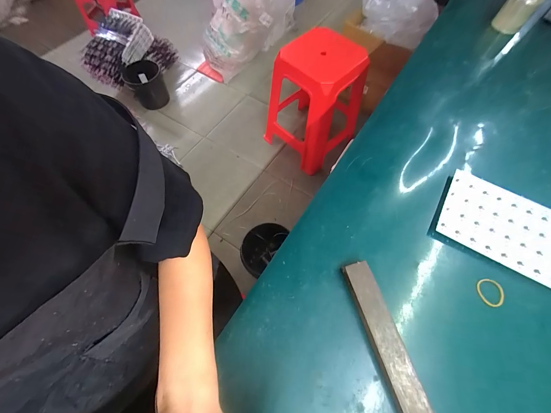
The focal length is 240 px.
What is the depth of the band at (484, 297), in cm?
32.5
